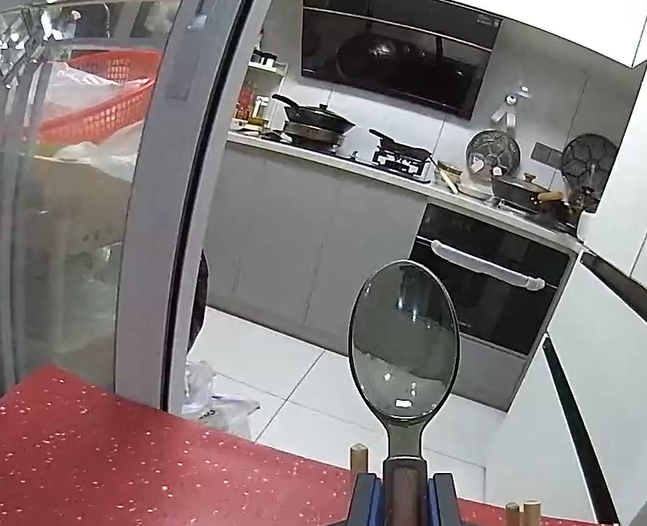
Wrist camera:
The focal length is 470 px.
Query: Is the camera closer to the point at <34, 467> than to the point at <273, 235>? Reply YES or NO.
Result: YES
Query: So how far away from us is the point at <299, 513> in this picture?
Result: 0.40 meters
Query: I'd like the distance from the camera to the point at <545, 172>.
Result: 2.02 meters
